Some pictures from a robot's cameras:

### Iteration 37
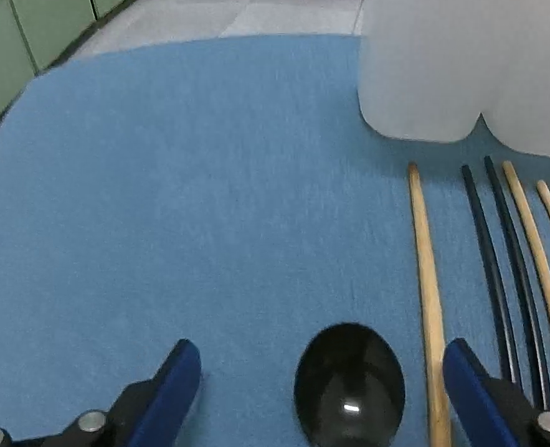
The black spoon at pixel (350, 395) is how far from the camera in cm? Close to 9.3 cm.
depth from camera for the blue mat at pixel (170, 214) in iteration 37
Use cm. Approximately 15.8 cm.
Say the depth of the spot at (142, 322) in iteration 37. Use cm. That's 12.9 cm.

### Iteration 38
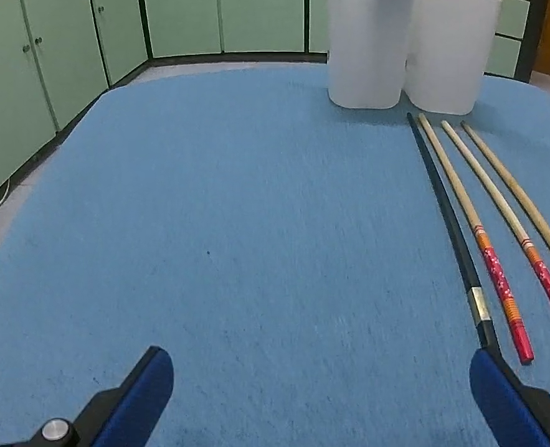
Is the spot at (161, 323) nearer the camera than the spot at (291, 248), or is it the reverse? Looks like the spot at (161, 323).
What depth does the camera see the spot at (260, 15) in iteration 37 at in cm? Roughly 141.7 cm from the viewpoint.
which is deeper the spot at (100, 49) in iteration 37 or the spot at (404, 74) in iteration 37 Farther: the spot at (100, 49) in iteration 37

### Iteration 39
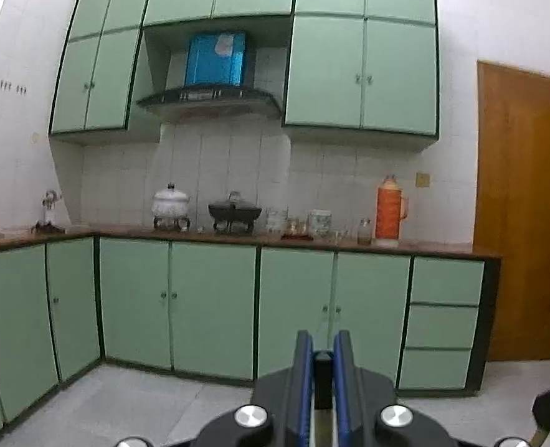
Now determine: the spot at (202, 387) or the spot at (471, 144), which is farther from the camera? My answer is the spot at (471, 144).
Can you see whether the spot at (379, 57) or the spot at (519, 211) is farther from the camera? The more distant is the spot at (519, 211).
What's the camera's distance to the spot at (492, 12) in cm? About 207.8 cm from the camera.

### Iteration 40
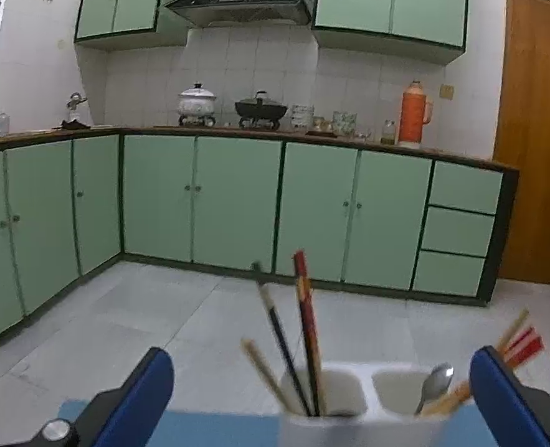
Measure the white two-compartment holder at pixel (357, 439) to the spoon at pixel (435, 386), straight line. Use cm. Approximately 9.4 cm.
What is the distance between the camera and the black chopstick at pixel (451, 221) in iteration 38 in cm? Somewhere near 21.0 cm.
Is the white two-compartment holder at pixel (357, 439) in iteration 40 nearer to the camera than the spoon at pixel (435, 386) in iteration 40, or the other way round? The white two-compartment holder is closer to the camera.
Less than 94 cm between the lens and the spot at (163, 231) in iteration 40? no
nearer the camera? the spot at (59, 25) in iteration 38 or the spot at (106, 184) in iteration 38 The spot at (106, 184) in iteration 38 is closer to the camera.
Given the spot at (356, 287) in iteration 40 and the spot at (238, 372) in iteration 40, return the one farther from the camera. It's the spot at (356, 287) in iteration 40.
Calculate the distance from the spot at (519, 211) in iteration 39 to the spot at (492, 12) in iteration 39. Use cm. Estimated: 143.6 cm.
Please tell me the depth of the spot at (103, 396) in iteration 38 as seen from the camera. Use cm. The depth is 8.2 cm.
